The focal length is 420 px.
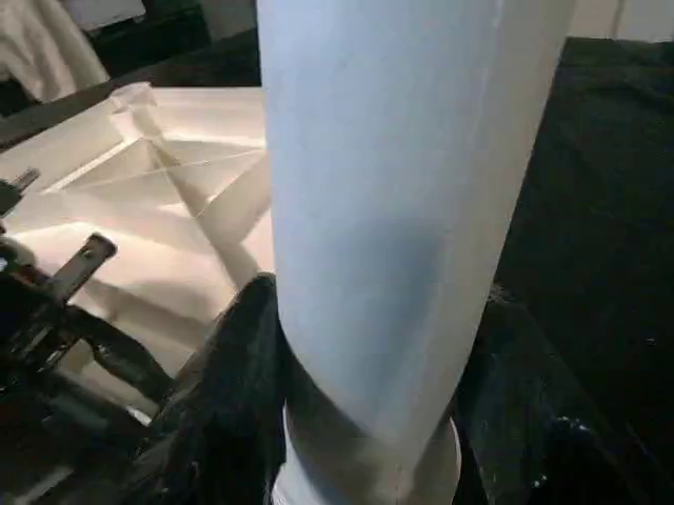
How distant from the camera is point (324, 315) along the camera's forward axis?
64mm

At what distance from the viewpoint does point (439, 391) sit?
7.2 cm

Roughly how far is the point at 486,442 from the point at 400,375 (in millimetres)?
21

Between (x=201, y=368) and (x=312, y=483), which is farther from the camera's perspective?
(x=312, y=483)

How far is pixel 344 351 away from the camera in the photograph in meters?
0.066

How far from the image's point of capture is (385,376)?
0.067 metres

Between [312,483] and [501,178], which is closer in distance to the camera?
[501,178]

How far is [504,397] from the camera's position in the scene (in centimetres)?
6.7

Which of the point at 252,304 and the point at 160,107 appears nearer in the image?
the point at 252,304

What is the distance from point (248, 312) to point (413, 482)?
0.156ft

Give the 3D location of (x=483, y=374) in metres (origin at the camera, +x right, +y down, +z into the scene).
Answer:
(0.026, 0.021, 0.073)

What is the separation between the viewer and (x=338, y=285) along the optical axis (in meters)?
0.061

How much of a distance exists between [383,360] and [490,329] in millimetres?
21

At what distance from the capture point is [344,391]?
70 mm

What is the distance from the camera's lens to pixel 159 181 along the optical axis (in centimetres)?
39.1

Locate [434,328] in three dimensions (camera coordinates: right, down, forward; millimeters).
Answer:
(15, 12, 63)

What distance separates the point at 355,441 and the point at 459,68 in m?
0.062

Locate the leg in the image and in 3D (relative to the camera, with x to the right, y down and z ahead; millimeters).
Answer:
[400,189], at (8, -8, 52)
